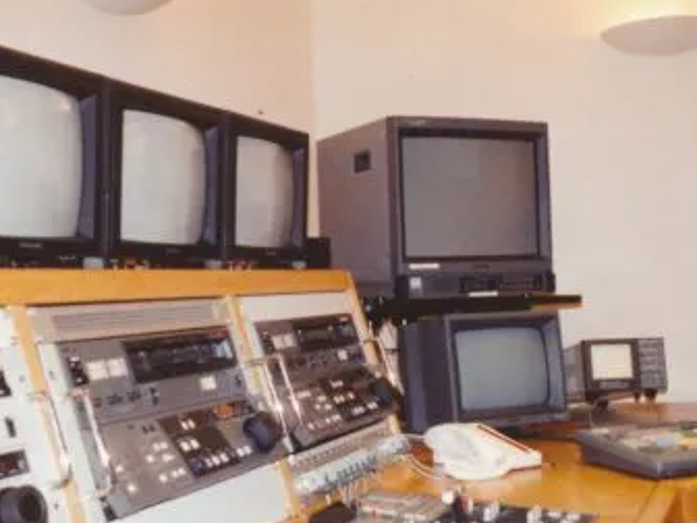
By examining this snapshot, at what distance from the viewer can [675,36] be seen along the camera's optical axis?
10.1 feet

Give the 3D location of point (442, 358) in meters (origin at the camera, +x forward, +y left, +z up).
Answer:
(2.29, -0.24, -0.24)

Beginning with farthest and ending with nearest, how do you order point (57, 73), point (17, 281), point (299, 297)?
point (299, 297) > point (57, 73) > point (17, 281)

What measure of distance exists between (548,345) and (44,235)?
56.4 inches

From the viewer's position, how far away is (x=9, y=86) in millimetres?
1441

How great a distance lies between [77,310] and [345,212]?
130cm

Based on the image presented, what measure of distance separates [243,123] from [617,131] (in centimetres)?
183

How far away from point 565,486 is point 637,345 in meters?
1.00

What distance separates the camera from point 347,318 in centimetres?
202

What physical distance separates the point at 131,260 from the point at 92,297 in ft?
0.88

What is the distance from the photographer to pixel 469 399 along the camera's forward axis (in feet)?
7.60

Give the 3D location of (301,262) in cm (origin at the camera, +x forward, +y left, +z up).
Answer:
(210, 11, 0)

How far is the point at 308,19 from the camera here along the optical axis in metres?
3.80

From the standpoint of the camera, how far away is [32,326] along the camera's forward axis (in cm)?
122

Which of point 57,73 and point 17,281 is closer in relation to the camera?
point 17,281

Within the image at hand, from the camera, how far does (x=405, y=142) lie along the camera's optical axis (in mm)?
2435

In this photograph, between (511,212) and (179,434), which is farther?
(511,212)

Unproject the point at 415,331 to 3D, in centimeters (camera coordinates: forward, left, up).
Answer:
(236, -17, -18)

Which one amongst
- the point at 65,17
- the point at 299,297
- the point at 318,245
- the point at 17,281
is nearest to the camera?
the point at 17,281

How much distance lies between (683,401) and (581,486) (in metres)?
1.43

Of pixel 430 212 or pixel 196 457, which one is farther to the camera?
pixel 430 212

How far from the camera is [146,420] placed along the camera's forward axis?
1.34m

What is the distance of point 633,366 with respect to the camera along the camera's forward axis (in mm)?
2735
